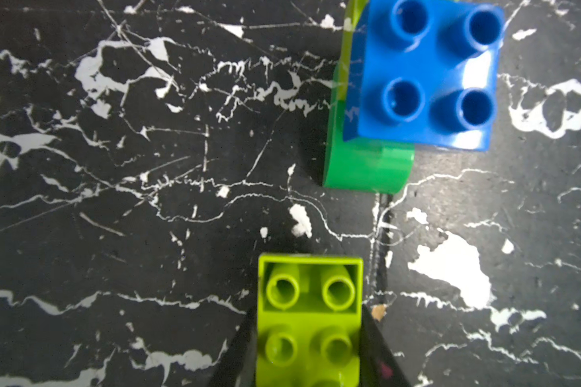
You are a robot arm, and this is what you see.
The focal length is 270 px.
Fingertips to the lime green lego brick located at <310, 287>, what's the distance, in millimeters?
about 18 mm
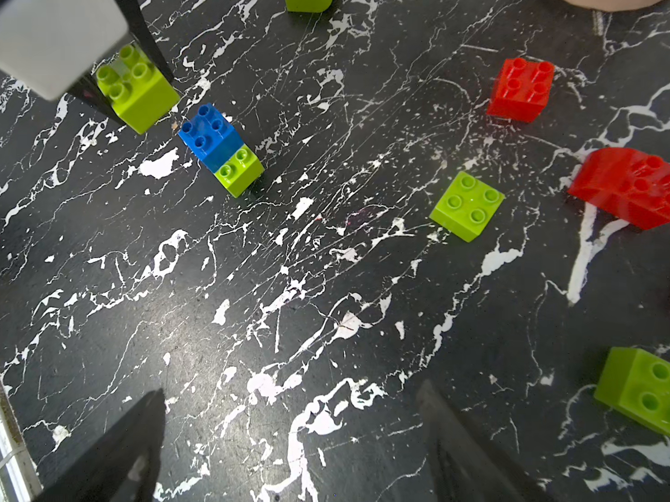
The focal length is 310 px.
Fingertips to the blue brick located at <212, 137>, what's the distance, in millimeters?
about 170 mm
